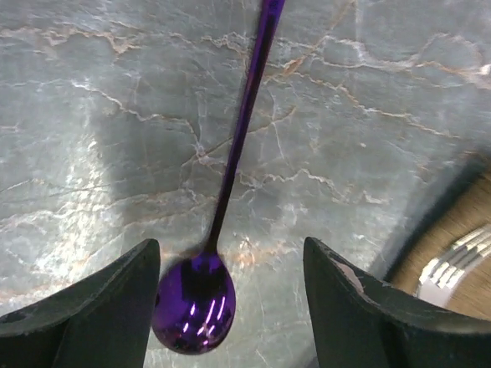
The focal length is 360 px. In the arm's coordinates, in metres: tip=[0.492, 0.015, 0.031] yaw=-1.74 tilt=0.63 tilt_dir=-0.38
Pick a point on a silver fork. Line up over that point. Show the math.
Silver fork: at (473, 247)
Spot straight below the gripper: (224, 231)
Error right in the image ≈ 0.116 m
Error up in the image ≈ -0.009 m
Image right, in the arm's axes = (cos(yaw), sin(yaw)) = (cos(-1.74), sin(-1.74)) = (-0.168, -0.986)
Image up, in the arm's axes = (-sin(yaw), cos(yaw)) = (0.986, -0.168)
Move = error right × image right + error up × image up = 0.116 × (-0.168, -0.986) + (-0.009) × (0.986, -0.168) = (-0.028, -0.113) m
Target = tip + move = (0.492, 0.015) + (-0.028, -0.113) = (0.464, -0.098) m
Distance to move = √((-0.028)² + (-0.113)²) = 0.116 m
Lined up already (within 0.02 m)? 0.116 ≥ 0.02, so no
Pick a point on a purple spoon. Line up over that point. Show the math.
Purple spoon: at (196, 300)
Spot straight below the gripper: (224, 231)
Error right in the image ≈ -0.015 m
Error up in the image ≈ -0.031 m
Image right, in the arm's axes = (cos(yaw), sin(yaw)) = (cos(-1.74), sin(-1.74)) = (-0.168, -0.986)
Image up, in the arm's axes = (-sin(yaw), cos(yaw)) = (0.986, -0.168)
Move = error right × image right + error up × image up = -0.015 × (-0.168, -0.986) + (-0.031) × (0.986, -0.168) = (-0.028, 0.020) m
Target = tip + move = (0.492, 0.015) + (-0.028, 0.020) = (0.464, 0.035) m
Distance to move = √((-0.028)² + 0.020²) = 0.034 m
Lined up already (within 0.02 m)? 0.034 ≥ 0.02, so no
